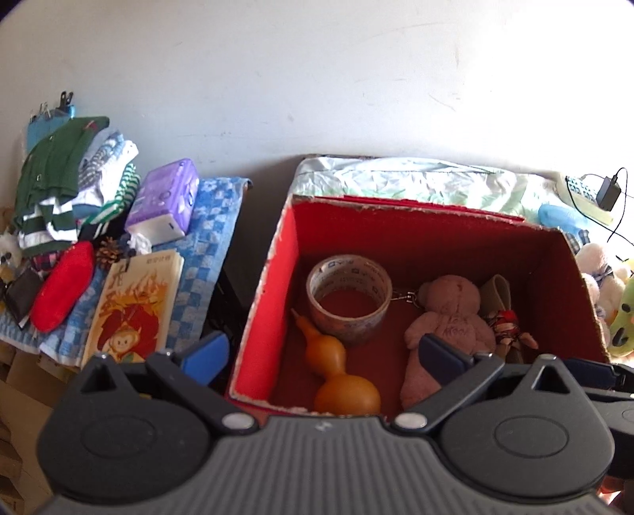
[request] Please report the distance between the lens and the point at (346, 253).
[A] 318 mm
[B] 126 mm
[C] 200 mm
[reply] [A] 318 mm
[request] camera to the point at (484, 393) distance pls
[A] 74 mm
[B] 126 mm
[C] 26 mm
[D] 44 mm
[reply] [A] 74 mm
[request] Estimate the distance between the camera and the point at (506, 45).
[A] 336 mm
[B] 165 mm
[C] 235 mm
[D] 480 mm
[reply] [A] 336 mm
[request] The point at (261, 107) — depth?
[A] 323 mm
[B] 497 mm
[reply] [B] 497 mm
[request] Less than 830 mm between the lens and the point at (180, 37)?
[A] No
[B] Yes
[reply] [B] Yes
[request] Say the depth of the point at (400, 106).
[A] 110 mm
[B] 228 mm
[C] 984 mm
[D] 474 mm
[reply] [D] 474 mm
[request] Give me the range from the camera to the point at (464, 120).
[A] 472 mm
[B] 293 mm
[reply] [A] 472 mm
